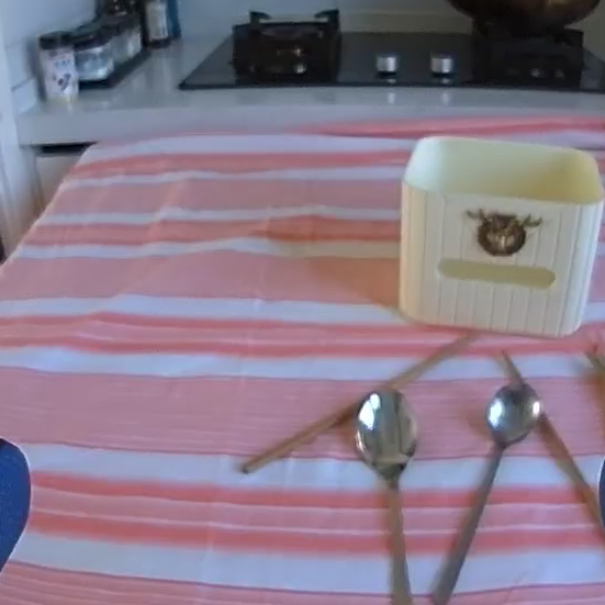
Prompt: Would nudging the camera rightward bring the cream utensil box seen at [497, 241] closer to the middle of the view?
Response: yes

Prompt: Mirror this picture across its horizontal midline: is the cream utensil box seen at [497, 241] now left or right of centre?
Response: right

